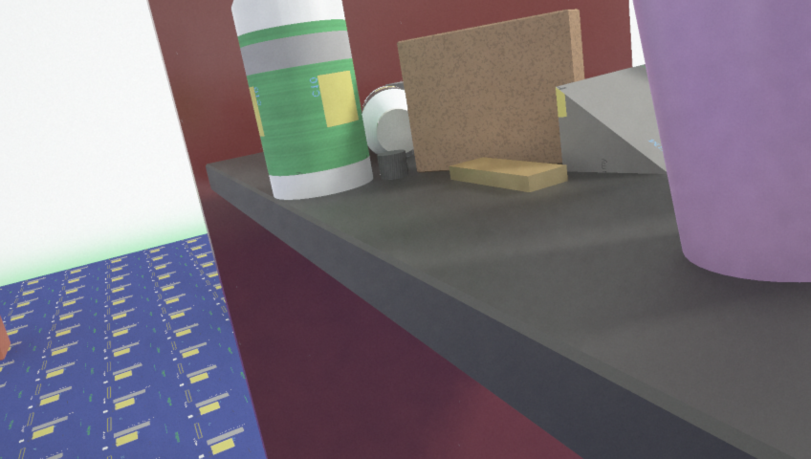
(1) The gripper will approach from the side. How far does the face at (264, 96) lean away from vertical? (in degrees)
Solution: 0°
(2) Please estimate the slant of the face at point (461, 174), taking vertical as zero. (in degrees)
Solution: 0°
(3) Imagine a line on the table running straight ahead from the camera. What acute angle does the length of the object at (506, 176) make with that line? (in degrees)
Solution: 26°
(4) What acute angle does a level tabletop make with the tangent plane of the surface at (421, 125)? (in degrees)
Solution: 90°
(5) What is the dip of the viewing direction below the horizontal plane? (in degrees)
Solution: 15°
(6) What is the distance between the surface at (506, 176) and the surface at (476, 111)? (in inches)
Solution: 2.7 inches
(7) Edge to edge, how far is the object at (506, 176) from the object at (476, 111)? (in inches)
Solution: 0.2 inches
